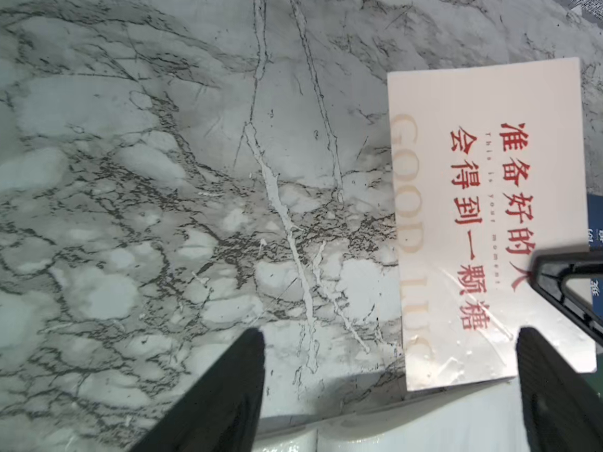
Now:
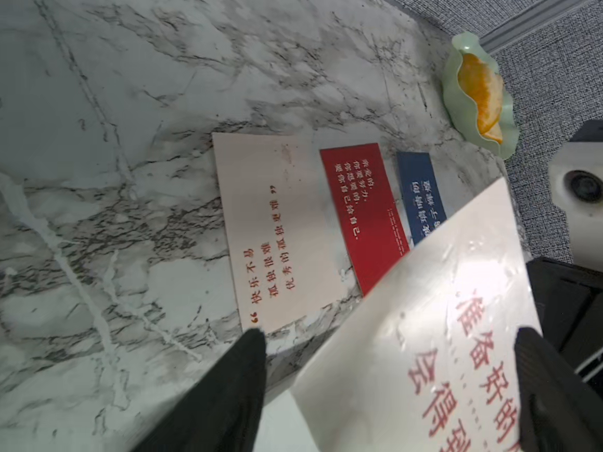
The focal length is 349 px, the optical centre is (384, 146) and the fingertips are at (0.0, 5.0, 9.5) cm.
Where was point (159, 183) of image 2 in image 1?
[359, 191]
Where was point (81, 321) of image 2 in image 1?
[297, 292]
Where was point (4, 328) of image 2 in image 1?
[255, 283]
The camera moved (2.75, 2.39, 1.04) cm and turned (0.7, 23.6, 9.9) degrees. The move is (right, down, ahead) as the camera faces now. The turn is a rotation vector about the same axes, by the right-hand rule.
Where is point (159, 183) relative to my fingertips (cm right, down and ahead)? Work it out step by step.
In image 1: (359, 191)
Lens distortion: small
Without the rotation = (359, 191) rotated by (-0.7, -23.6, -9.9) degrees = (212, 219)
Disparity in x = 212 - 159 = 53 px
Pixels from centre = 212 - 384 = -172 px
Depth = (focal length * move right - pixels from centre * move ahead) / disparity = (349 * 2.75 - (-172) * 1.04) / 53 = (959.75 - (-178.88)) / 53 = 1138.63 / 53 = 21.5 cm
Right of the camera = (x - centre x) * depth / focal length = (159 - 384) * 21.5 / 349 = -13.9 cm
Down from the camera = (y - centre y) * depth / focal length = (183 - 146) * 21.5 / 349 = 2.3 cm
Offset = (right, down, depth) - fingertips = (-13.9, 2.3, 21.5) - (0.0, 5.0, 9.5) = (-13.9, -2.7, 12.0) cm
Between the fingers? no
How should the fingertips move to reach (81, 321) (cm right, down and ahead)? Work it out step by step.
In image 1: (297, 292)
Lens distortion: small
Without the rotation = (297, 292) rotated by (-0.7, -23.6, -9.9) degrees = (151, 357)
Disparity in x = 151 - 81 = 70 px
Pixels from centre = 151 - 384 = -233 px
Depth = (focal length * move right - pixels from centre * move ahead) / disparity = (349 * 2.75 - (-233) * 1.04) / 70 = (959.75 - (-242.32)) / 70 = 1202.07 / 70 = 17.2 cm
Right of the camera: about -15.0 cm
Down from the camera: about 8.0 cm
Offset = (right, down, depth) - fingertips = (-15.0, 8.0, 17.2) - (0.0, 5.0, 9.5) = (-15.0, 3.0, 7.7) cm
Between the fingers? no
